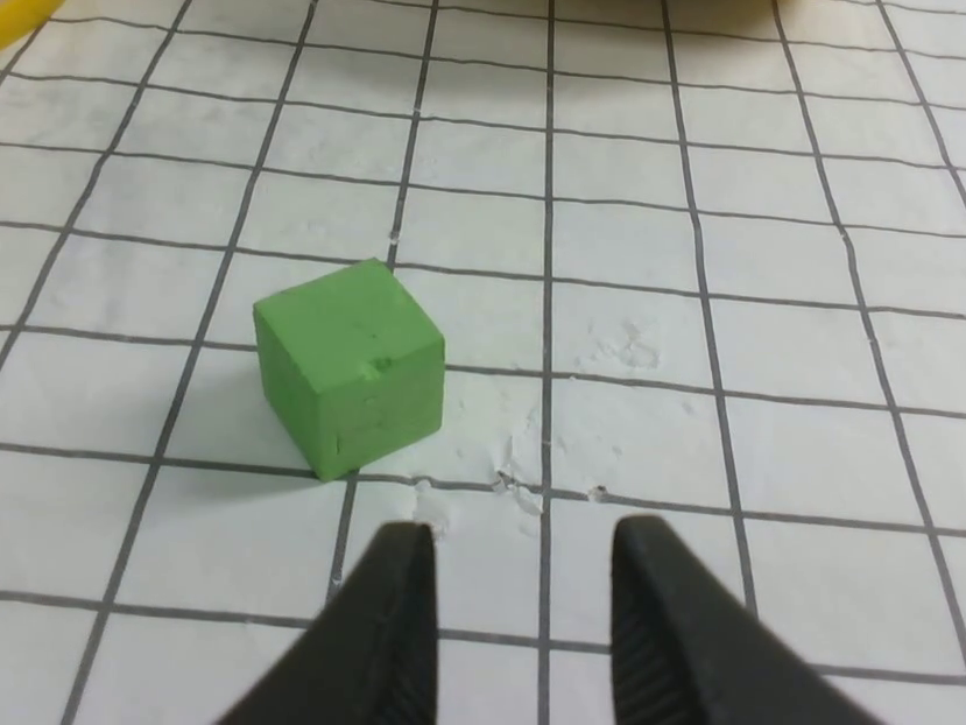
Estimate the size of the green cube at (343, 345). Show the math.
Physical size ≈ 4.6 cm
Edges: (311, 281), (395, 450)
Size in pixels = √((395 - 311)² + (450 - 281)²) = 189 px
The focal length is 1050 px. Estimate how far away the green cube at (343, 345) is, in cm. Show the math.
Distance = focal length × physical size / size in pixels = 1050 × 4.6 / 189 = 25.6 cm
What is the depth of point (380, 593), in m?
0.096
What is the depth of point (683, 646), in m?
0.086
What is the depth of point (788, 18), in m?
0.443
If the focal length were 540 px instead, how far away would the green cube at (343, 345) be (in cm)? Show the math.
Distance = focal length × physical size / size in pixels = 540 × 4.6 / 189 = 13.1 cm
